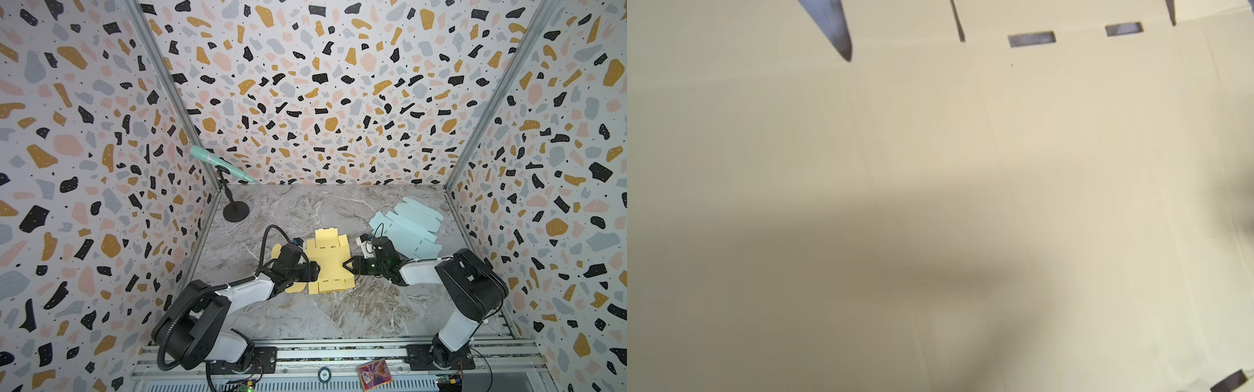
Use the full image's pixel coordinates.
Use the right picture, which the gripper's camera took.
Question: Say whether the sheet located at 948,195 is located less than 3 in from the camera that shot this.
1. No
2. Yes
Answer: 1. No

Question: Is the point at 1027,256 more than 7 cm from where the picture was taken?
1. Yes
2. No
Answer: 1. Yes

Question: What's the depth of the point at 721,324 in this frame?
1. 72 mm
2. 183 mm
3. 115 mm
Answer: 3. 115 mm

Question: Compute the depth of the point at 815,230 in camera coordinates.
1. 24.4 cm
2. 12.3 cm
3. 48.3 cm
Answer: 2. 12.3 cm

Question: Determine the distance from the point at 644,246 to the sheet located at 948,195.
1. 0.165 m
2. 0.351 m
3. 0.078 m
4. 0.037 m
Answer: 3. 0.078 m

